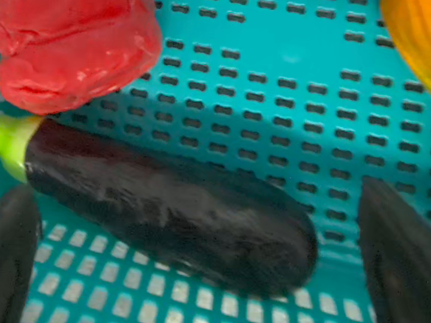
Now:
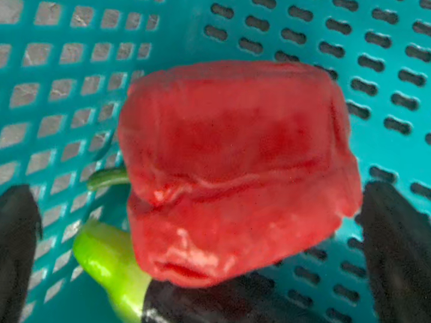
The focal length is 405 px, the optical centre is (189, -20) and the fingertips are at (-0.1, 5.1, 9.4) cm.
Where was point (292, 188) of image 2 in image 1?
[103, 30]
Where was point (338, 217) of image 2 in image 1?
[140, 48]
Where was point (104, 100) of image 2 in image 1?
out of view
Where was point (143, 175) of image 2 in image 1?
[2, 34]
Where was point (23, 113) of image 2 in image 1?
out of view
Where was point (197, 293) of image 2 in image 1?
[52, 130]
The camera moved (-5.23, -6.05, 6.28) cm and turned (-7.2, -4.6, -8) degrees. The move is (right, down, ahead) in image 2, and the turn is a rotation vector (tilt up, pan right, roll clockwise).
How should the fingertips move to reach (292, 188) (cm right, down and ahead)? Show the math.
Match in image 1: (103, 30)
Lens distortion: small
Corrected for the turn = (103, 30) rotated by (7.2, 4.6, 8) degrees = (134, -31)
Shift in y = -31 − 188 = -219 px
Pixels from centre = -31 − (-20) = -11 px
Depth = (focal length × move down − pixels from centre × move ahead) ÷ shift = (405 × (-6.05) − (-11) × 6.28) ÷ (-219) = (-2450.25 − (-69.08)) ÷ (-219) = -2381.17 ÷ (-219) = 10.9 cm
Right of the camera ≈ 2.8 cm
Down from the camera ≈ 5.2 cm
From the fingertips = (right, down, depth) − fingertips = (2.8, 5.2, 10.9) − (-0.1, 5.1, 9.4) = (2.9, 0.1, 1.5) cm
Would closing now pinch that exact spot? maybe
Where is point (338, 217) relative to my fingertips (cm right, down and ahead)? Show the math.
Match in image 1: (140, 48)
Lens distortion: small
Corrected for the turn = (140, 48) rotated by (7.2, 4.6, 8) degrees = (168, -9)
Shift in y = -9 − 217 = -226 px
Pixels from centre = -9 − (-20) = 11 px
Depth = (focal length × move down − pixels from centre × move ahead) ÷ shift = (405 × (-6.05) − 11 × 6.28) ÷ (-226) = (-2450.25 − 69.08) ÷ (-226) = -2519.33 ÷ (-226) = 11.1 cm
Right of the camera ≈ 4.1 cm
Down from the camera ≈ 6.0 cm
From the fingertips = (right, down, depth) − fingertips = (4.1, 6.0, 11.1) − (-0.1, 5.1, 9.4) = (4.2, 0.9, 1.7) cm
Would closing now pinch that exact spot? maybe
